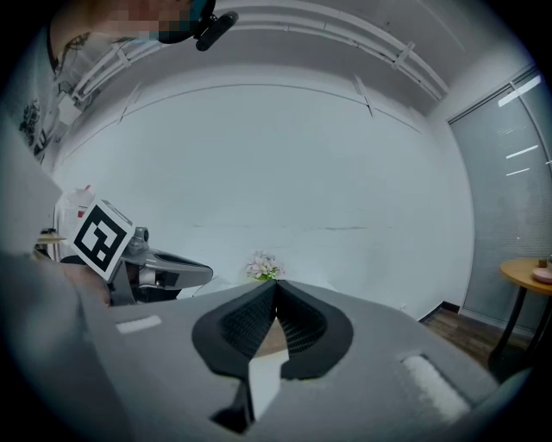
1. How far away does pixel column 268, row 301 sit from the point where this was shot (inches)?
3.6 in
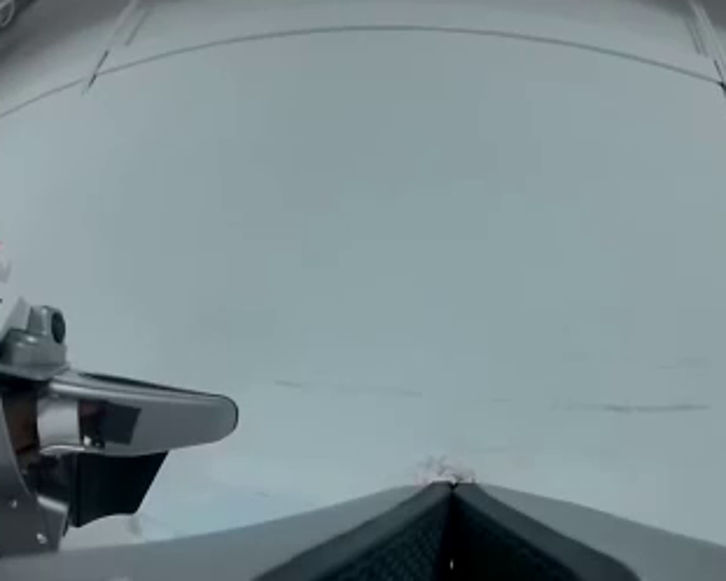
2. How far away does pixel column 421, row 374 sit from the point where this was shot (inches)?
27.5 in
